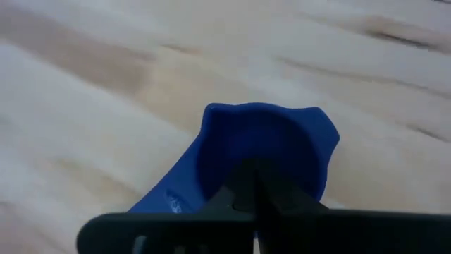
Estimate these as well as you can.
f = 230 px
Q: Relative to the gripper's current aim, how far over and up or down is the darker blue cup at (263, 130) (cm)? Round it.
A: 1 centimeter to the right and 2 centimeters up
